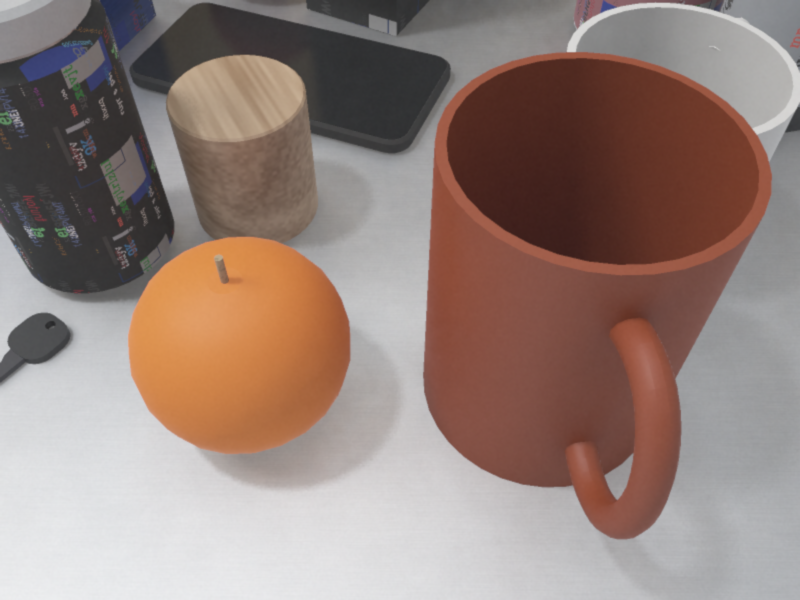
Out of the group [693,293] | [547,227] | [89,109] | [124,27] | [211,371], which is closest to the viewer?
[693,293]

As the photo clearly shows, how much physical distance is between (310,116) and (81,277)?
0.433 feet

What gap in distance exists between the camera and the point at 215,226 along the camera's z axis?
0.31 meters

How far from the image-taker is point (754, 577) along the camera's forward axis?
0.23 meters

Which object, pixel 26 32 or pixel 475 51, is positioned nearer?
pixel 26 32

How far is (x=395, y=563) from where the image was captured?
238 millimetres

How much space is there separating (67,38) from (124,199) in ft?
0.20

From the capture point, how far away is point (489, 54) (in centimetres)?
40.5

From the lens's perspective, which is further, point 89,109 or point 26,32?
point 89,109

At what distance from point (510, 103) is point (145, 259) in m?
0.16

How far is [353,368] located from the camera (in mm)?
282

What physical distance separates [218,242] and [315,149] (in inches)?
5.14

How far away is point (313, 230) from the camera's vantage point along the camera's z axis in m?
0.33

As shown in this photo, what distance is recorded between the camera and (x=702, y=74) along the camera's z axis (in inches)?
11.73

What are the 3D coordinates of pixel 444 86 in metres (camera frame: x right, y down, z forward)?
(0.023, -0.108, 0.383)

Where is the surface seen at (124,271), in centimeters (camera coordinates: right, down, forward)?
(-10.7, -1.1, 29.4)

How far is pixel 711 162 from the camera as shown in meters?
0.21
